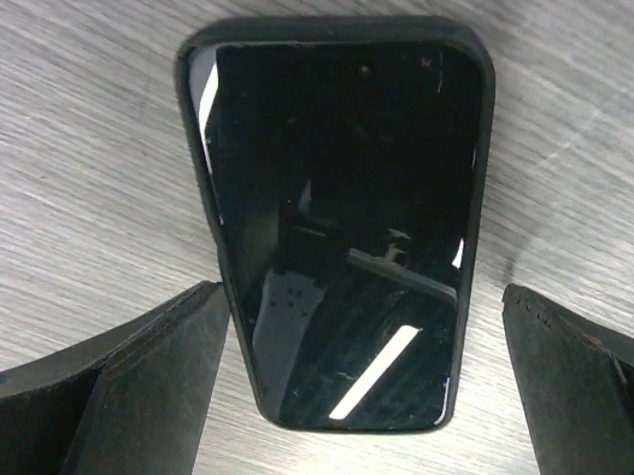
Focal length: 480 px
The sideways correction needed to align the end effector with the phone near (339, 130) is 0.006 meters to the left.
As far as I can tell, the phone is 0.118 meters from the camera.
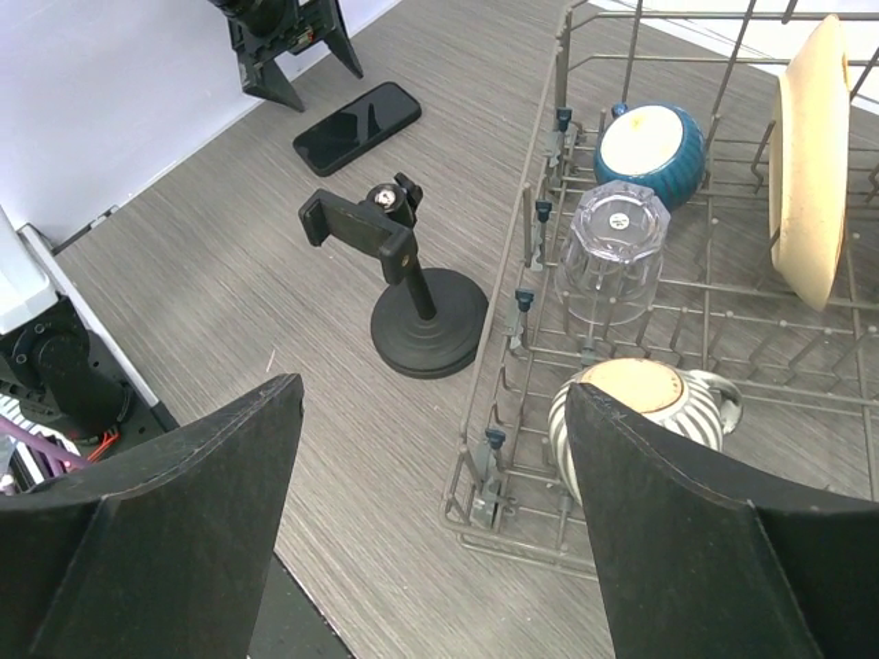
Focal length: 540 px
The sideways correction needed to align the end effector with the striped mug is 0.135 meters to the right.
As far as I can tell, the striped mug is 0.301 meters from the camera.
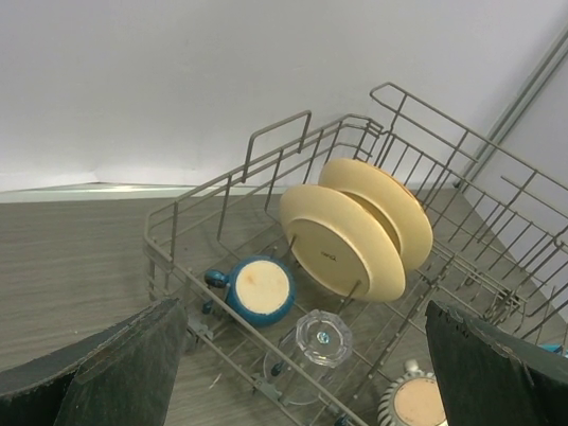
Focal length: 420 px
The sideways correction needed to align the end effector with the blue cup near (261, 285) is 0.056 meters to the left.
As far as I can tell, the blue cup near (261, 285) is 0.475 meters from the camera.
